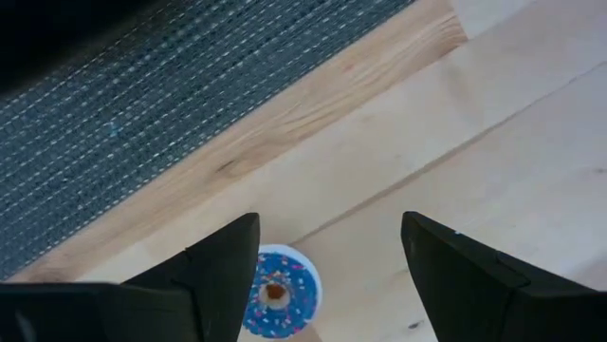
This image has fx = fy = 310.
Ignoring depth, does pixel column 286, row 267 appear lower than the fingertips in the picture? yes
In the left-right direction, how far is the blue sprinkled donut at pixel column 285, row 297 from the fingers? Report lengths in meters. left: 0.020 m
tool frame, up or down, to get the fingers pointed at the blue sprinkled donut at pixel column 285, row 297 down
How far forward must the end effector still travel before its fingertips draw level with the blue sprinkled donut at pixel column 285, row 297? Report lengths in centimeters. 2.9 cm
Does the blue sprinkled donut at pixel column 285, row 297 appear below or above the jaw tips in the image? below
